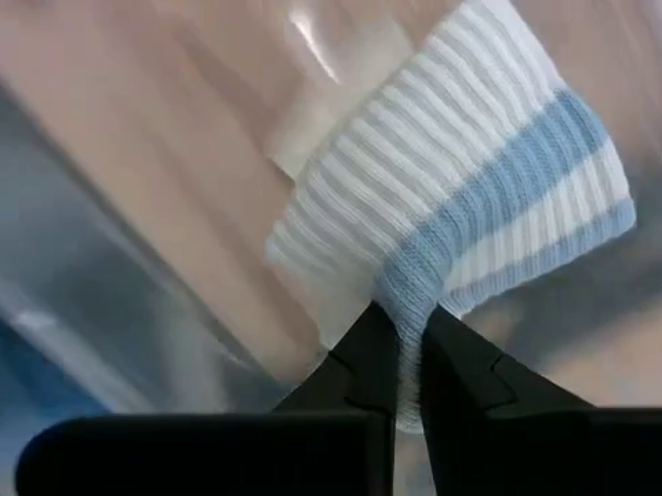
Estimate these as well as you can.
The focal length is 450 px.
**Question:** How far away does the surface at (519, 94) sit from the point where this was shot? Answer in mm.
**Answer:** ~102 mm

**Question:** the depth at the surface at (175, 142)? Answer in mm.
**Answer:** ~270 mm

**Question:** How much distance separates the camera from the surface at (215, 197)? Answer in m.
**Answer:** ~0.281 m

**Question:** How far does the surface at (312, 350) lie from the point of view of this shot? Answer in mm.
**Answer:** ~318 mm

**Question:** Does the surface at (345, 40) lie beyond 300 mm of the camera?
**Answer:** no

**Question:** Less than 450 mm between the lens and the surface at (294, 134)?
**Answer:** yes

